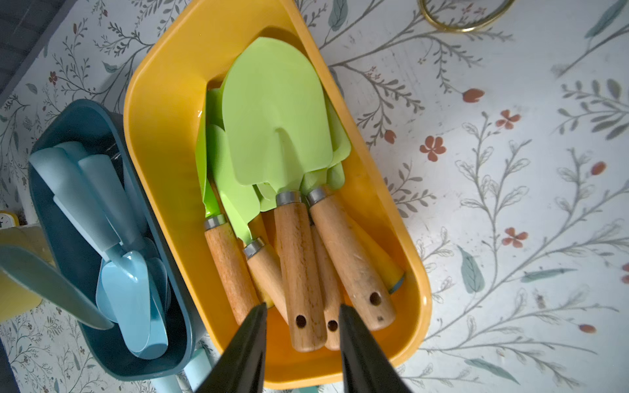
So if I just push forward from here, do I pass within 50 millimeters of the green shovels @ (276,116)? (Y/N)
N.
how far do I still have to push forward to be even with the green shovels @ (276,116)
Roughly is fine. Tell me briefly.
Still 94 millimeters.
